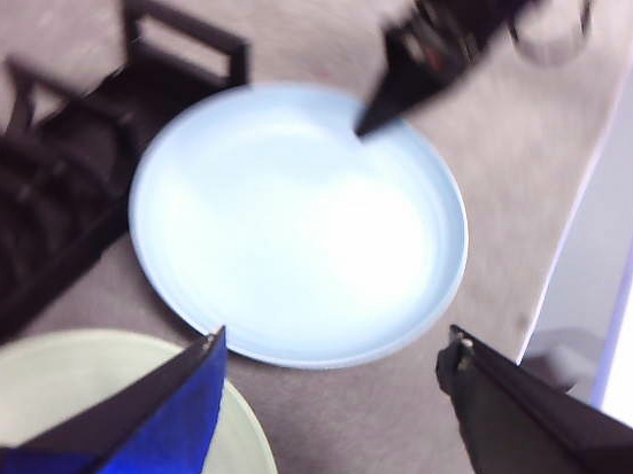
measured depth of the point at [610, 426] ... 7 centimetres
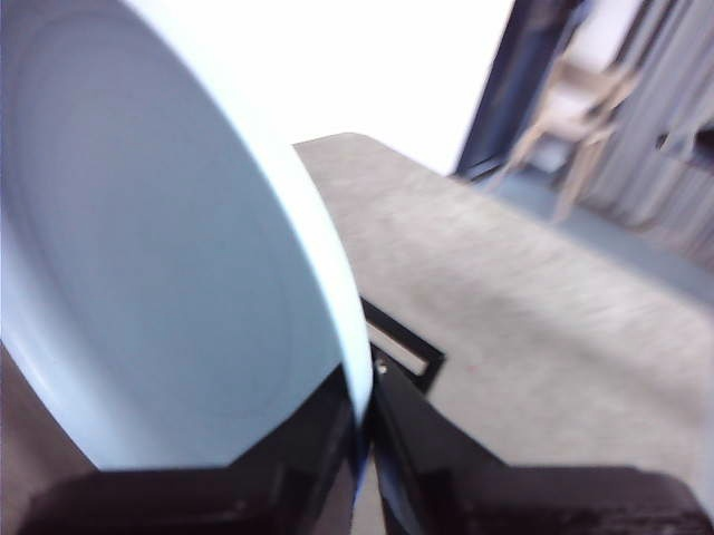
measured depth of the point at [421, 22] ... 108 centimetres
